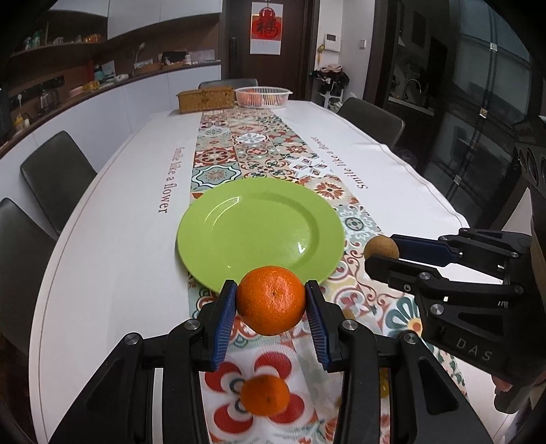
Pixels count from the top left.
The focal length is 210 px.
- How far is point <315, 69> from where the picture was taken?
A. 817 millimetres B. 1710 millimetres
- B. 1710 millimetres
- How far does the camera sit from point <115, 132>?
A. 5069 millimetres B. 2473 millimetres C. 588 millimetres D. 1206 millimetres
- D. 1206 millimetres
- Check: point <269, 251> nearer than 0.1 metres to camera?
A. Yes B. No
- B. No
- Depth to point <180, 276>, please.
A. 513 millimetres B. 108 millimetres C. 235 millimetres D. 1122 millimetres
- C. 235 millimetres
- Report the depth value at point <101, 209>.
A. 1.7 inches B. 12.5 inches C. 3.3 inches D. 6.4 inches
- B. 12.5 inches
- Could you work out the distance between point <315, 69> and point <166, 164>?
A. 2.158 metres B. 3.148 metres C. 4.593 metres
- A. 2.158 metres
